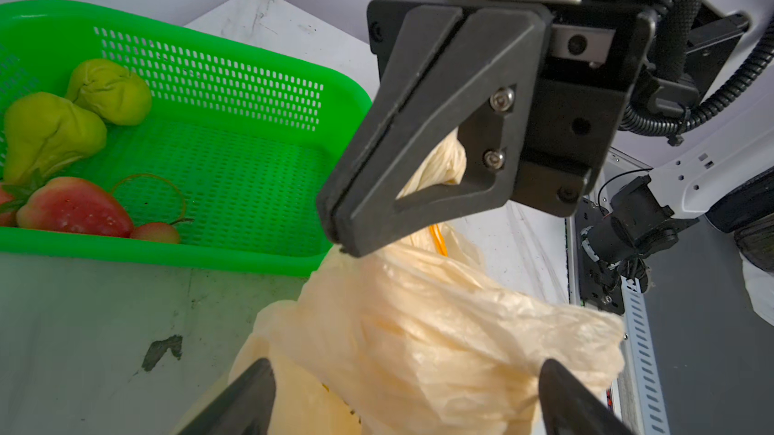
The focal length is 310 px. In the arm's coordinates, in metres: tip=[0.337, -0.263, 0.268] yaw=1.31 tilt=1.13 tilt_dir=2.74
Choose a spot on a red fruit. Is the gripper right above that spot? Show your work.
Red fruit: pixel (69, 207)
Spot straight below the gripper: (407, 380)
Gap right in the image ≈ -0.250 m
Gap up in the image ≈ 0.145 m
Image right, in the arm's axes = (cos(yaw), sin(yaw)) = (cos(1.31), sin(1.31)) = (0.258, 0.966)
Image up, in the arm's axes = (-sin(yaw), cos(yaw)) = (-0.966, 0.258)
Move = gap right · image right + gap up · image up = -0.250 · (0.258, 0.966) + 0.145 · (-0.966, 0.258) = (-0.205, -0.204) m
Goal = tip + move = (0.337, -0.263) + (-0.205, -0.204) = (0.132, -0.467) m
Distance to move = √((-0.205)² + (-0.204)²) = 0.289 m
Lined up (within 0.02 m)? 0.289 ≥ 0.02, so no
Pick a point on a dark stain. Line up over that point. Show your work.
Dark stain: pixel (172, 342)
Spot straight below the gripper: (407, 380)
Gap right in the image ≈ -0.153 m
Gap up in the image ≈ 0.063 m
Image right, in the arm's axes = (cos(yaw), sin(yaw)) = (cos(1.31), sin(1.31)) = (0.258, 0.966)
Image up, in the arm's axes = (-sin(yaw), cos(yaw)) = (-0.966, 0.258)
Move = gap right · image right + gap up · image up = -0.153 · (0.258, 0.966) + 0.063 · (-0.966, 0.258) = (-0.100, -0.132) m
Goal = tip + move = (0.337, -0.263) + (-0.100, -0.132) = (0.237, -0.395) m
Distance to move = √((-0.100)² + (-0.132)²) = 0.166 m
Lined up before the move (within 0.02 m)? 0.166 ≥ 0.02, so no
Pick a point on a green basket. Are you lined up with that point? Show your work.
Green basket: pixel (255, 117)
Spot straight below the gripper: (407, 380)
Gap right in the image ≈ -0.152 m
Gap up in the image ≈ 0.329 m
Image right, in the arm's axes = (cos(yaw), sin(yaw)) = (cos(1.31), sin(1.31)) = (0.258, 0.966)
Image up, in the arm's axes = (-sin(yaw), cos(yaw)) = (-0.966, 0.258)
Move = gap right · image right + gap up · image up = -0.152 · (0.258, 0.966) + 0.329 · (-0.966, 0.258) = (-0.357, -0.062) m
Goal = tip + move = (0.337, -0.263) + (-0.357, -0.062) = (-0.020, -0.325) m
Distance to move = √((-0.357)² + (-0.062)²) = 0.362 m
Lined up (within 0.02 m)? 0.362 ≥ 0.02, so no
